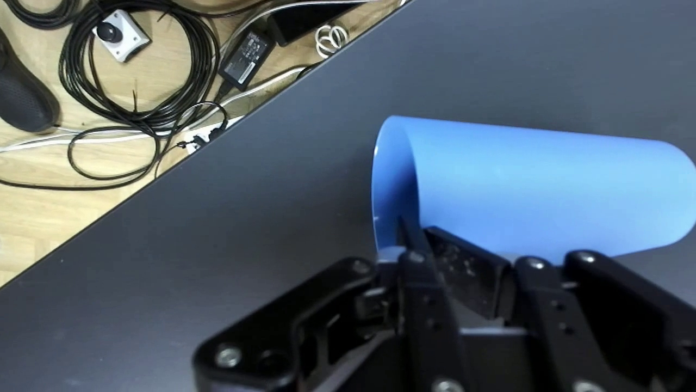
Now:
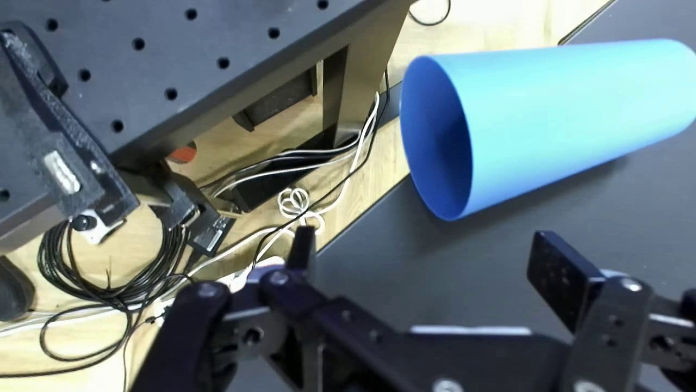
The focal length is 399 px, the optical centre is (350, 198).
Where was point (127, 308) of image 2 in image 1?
[155, 133]
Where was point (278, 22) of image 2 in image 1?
out of view
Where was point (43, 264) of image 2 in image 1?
[65, 78]
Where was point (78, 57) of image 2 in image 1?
out of view
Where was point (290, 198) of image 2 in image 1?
[329, 37]
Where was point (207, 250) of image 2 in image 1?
[239, 82]
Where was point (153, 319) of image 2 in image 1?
[185, 144]
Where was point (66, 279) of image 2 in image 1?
[90, 97]
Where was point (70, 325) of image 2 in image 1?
[98, 144]
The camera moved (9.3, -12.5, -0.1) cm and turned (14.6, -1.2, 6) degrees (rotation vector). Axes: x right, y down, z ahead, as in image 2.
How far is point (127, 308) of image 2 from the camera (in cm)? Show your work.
Match in image 1: (155, 133)
Lens distortion: small
With the camera's turn undone = (155, 133) rotated by (-14.6, 1.2, -6) degrees = (165, 255)
Shift in y = 255 − 308 = -53 px
Pixels from centre = 255 − 198 = 57 px
Depth = (focal length × move down − pixels from centre × move ahead) / shift = (399 × (-12.5) − 57 × (-0.1)) / (-53) = (-4987.5 − (-5.7)) / (-53) = -4981.8 / (-53) = 94.0 cm
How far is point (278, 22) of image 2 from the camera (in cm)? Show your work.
Match in image 1: out of view, so can't triangulate
Depth ≈ 20.5 cm
